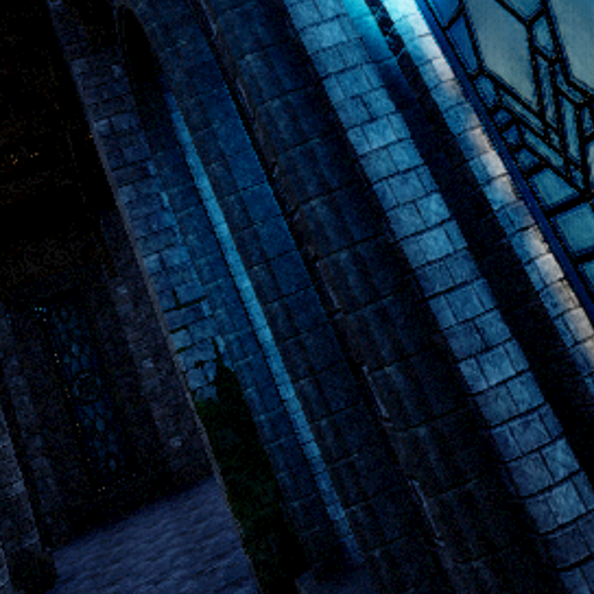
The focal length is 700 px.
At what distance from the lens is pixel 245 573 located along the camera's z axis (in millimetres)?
8802

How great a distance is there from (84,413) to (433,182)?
1692 cm

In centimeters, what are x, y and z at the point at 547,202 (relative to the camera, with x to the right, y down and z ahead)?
(80, -33, 234)

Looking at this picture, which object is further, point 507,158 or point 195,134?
point 195,134

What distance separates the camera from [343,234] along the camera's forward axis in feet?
8.06

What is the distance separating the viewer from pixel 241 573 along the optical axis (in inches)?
349

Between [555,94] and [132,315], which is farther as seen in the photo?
[132,315]

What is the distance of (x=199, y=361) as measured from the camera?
6.95 m

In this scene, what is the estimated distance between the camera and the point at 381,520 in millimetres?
3618

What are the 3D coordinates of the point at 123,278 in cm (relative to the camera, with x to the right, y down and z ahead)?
(-455, -56, 1820)

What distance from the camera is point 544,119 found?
2163 millimetres

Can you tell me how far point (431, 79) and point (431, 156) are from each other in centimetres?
28

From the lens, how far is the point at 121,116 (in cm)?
709

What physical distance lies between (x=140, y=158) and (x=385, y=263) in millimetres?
5180

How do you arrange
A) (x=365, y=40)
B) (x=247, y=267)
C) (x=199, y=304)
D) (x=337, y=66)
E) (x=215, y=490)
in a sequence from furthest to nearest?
(x=215, y=490) → (x=199, y=304) → (x=247, y=267) → (x=365, y=40) → (x=337, y=66)

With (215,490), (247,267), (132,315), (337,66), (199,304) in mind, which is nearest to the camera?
(337,66)

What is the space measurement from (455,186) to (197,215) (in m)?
3.15

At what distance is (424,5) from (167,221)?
496 cm

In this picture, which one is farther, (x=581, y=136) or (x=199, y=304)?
(x=199, y=304)

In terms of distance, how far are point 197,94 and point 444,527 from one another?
2.42m

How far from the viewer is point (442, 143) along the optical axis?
8.37 feet

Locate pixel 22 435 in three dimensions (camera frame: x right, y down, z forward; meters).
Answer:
(-6.55, 3.14, 17.14)

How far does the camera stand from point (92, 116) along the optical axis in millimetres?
7019
